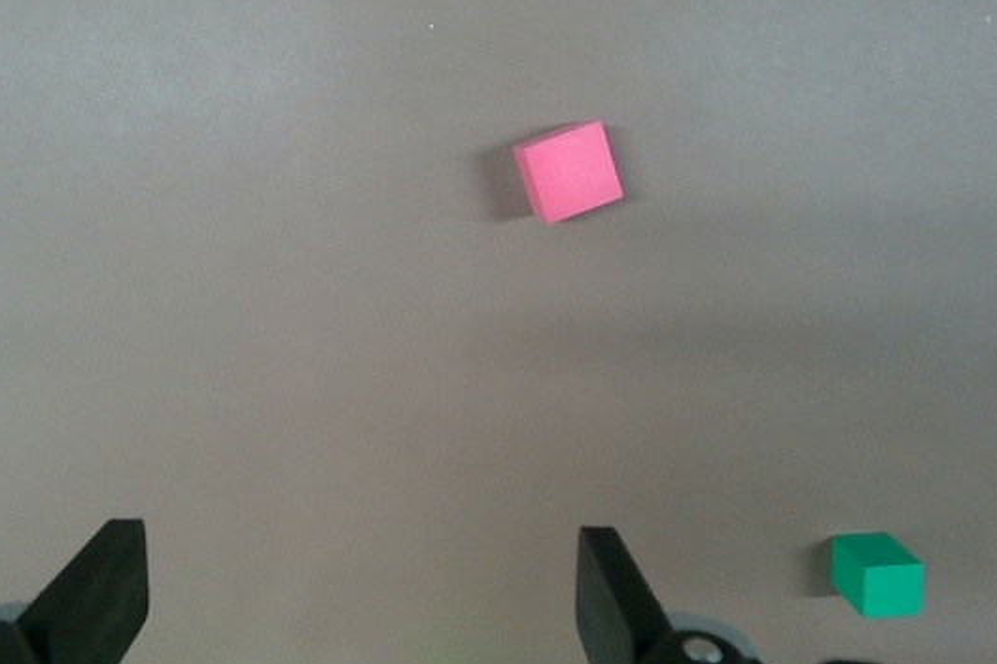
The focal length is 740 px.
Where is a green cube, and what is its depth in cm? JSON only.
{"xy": [876, 576], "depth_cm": 62.0}
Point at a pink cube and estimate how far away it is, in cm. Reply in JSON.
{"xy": [568, 169], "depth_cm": 54.3}
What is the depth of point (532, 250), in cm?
61.4
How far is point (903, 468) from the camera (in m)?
0.651
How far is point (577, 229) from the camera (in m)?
0.610
